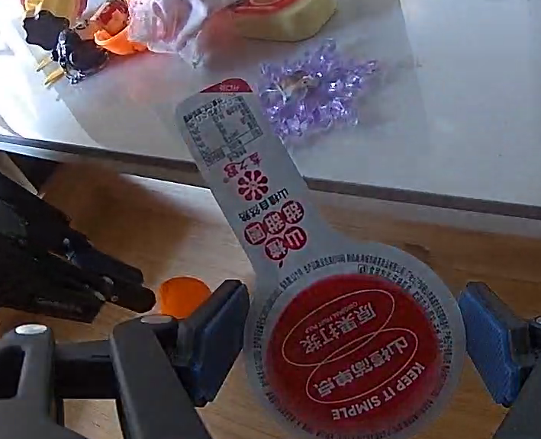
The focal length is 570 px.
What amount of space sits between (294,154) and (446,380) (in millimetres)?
134

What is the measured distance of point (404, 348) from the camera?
11.9 centimetres

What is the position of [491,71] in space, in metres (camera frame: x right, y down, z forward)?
(0.090, -0.061, 0.216)

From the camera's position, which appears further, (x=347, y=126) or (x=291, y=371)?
(x=347, y=126)

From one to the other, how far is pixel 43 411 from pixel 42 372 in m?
0.010

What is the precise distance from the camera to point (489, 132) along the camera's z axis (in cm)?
19.8

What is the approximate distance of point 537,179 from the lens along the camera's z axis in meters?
0.177

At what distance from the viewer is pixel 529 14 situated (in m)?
0.227

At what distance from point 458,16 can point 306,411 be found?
20.4 cm

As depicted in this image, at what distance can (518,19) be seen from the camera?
228 millimetres

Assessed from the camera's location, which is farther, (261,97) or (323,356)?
(261,97)

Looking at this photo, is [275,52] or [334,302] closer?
[334,302]

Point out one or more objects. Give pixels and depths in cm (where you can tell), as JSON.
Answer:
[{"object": "orange toy", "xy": [185, 296]}, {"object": "round snack cup", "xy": [356, 354], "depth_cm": 12.0}]

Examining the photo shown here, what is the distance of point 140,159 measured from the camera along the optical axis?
10.65 inches

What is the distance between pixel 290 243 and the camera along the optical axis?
124 mm

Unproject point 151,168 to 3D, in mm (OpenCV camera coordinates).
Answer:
(-57, -23, 268)

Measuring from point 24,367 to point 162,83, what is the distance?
23.9cm

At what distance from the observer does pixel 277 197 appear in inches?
4.99
